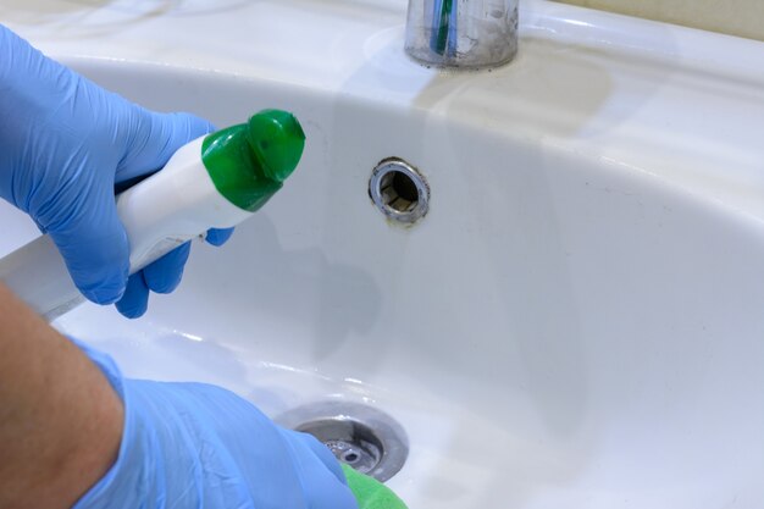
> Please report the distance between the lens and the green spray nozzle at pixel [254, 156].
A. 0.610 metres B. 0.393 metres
A. 0.610 metres
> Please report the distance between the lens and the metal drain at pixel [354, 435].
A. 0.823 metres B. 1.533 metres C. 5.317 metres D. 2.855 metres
A. 0.823 metres
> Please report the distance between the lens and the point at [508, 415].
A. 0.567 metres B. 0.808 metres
B. 0.808 metres
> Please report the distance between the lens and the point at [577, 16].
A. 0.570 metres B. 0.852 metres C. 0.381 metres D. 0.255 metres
B. 0.852 metres
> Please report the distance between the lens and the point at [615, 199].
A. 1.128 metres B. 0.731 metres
B. 0.731 metres
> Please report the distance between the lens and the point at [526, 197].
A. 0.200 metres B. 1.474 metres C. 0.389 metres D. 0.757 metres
D. 0.757 metres
